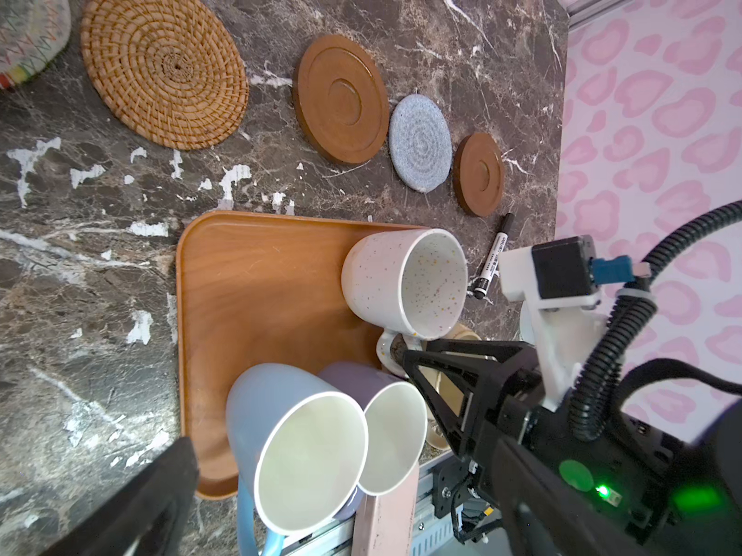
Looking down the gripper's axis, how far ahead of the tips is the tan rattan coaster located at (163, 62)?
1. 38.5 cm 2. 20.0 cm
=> 2
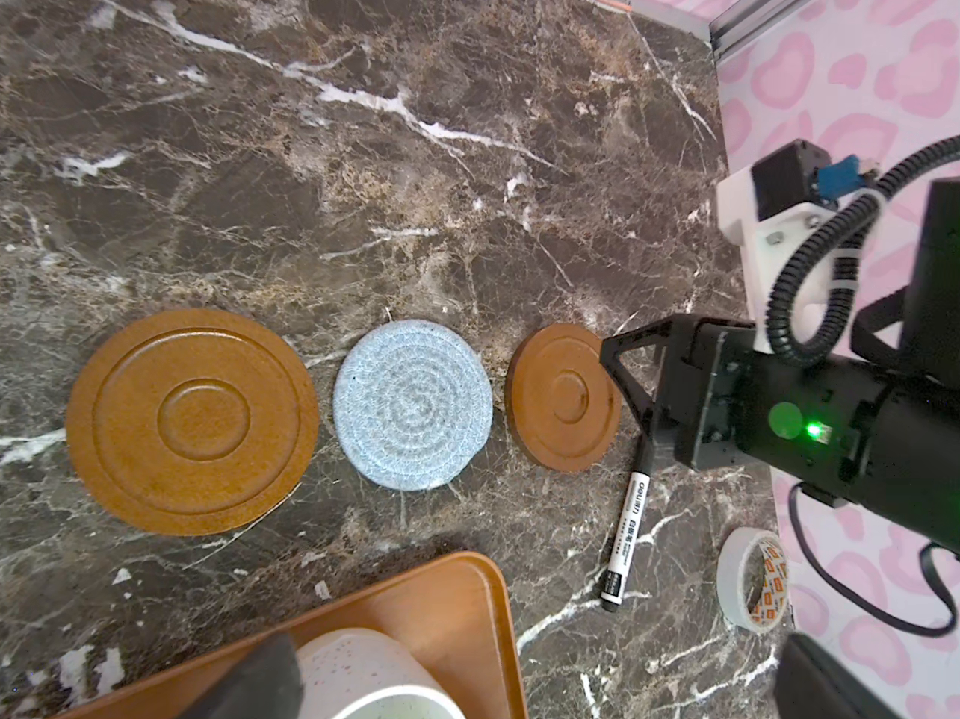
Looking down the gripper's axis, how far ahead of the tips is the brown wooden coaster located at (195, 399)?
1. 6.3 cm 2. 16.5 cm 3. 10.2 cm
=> 2
